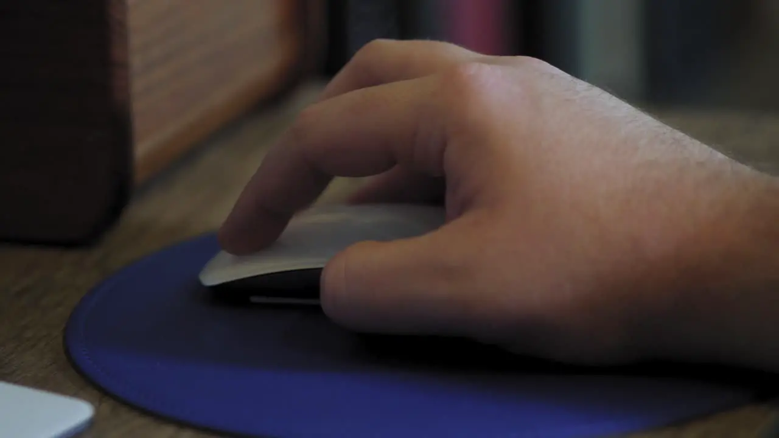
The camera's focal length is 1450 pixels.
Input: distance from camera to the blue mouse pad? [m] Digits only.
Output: 0.404
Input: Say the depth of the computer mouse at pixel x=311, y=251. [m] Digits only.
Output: 0.446
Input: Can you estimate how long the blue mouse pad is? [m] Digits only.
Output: 0.187
